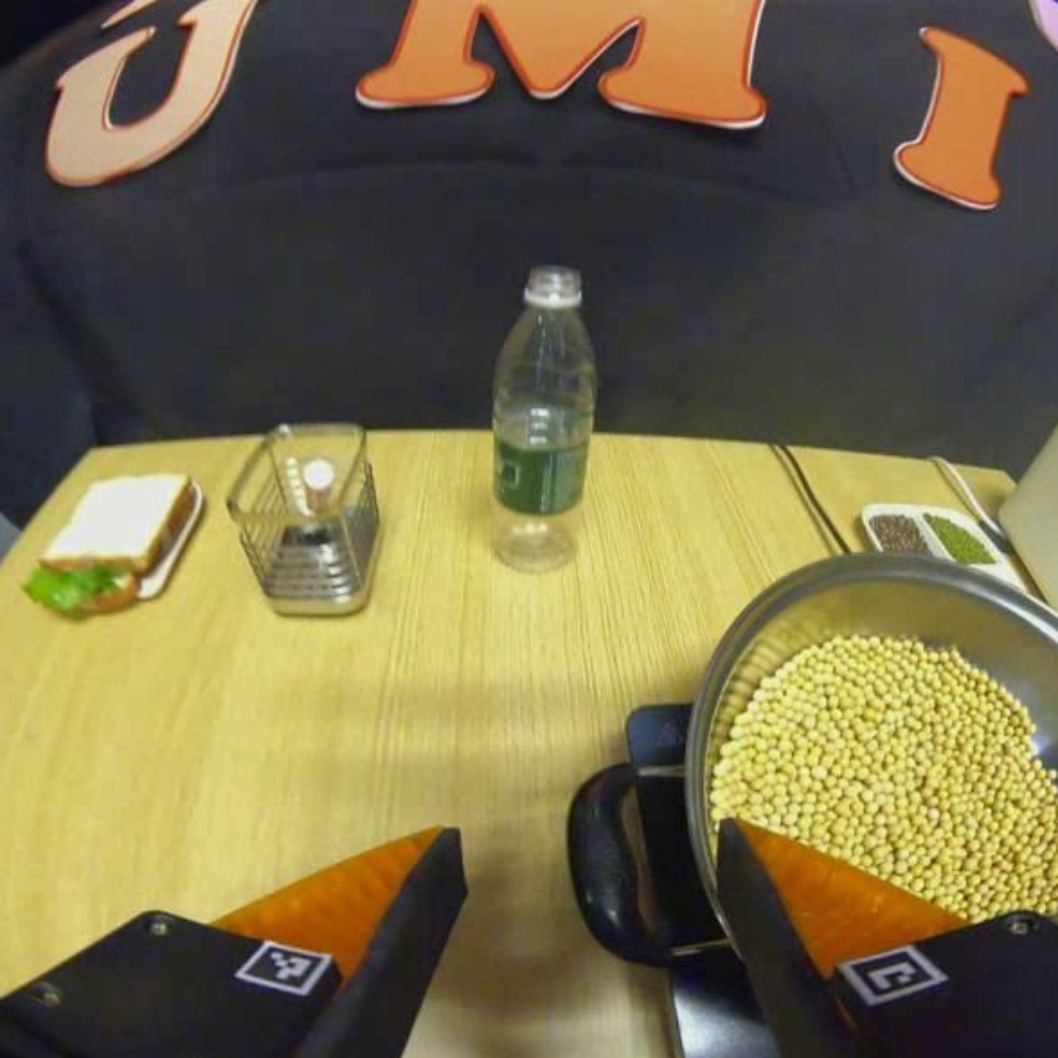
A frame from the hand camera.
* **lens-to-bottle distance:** 299 mm
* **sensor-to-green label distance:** 344 mm
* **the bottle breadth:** 58 mm
